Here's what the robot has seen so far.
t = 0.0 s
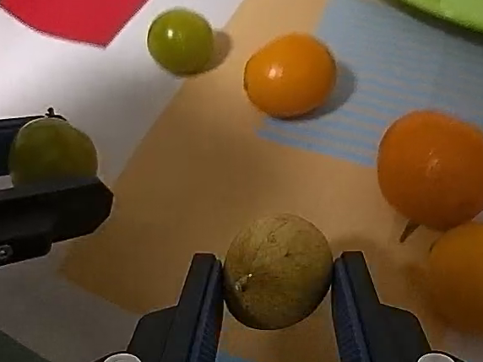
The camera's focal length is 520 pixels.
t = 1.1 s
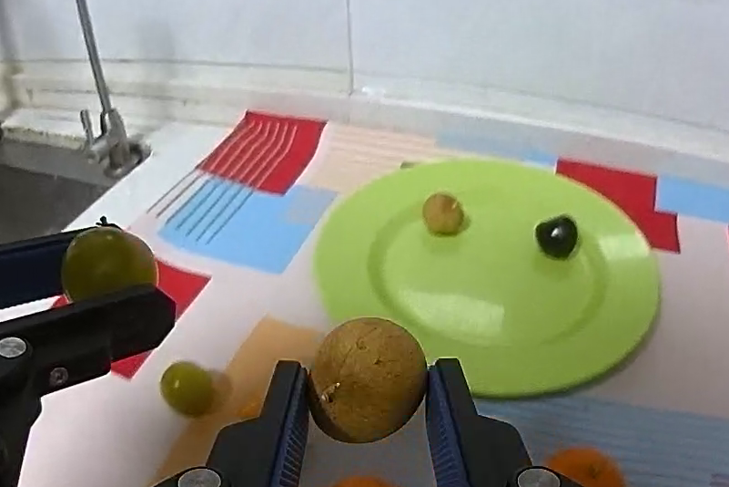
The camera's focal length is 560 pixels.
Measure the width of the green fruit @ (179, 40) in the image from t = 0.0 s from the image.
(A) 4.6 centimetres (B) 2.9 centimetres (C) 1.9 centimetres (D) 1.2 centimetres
B

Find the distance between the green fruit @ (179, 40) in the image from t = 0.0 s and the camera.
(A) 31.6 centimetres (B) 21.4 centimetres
B

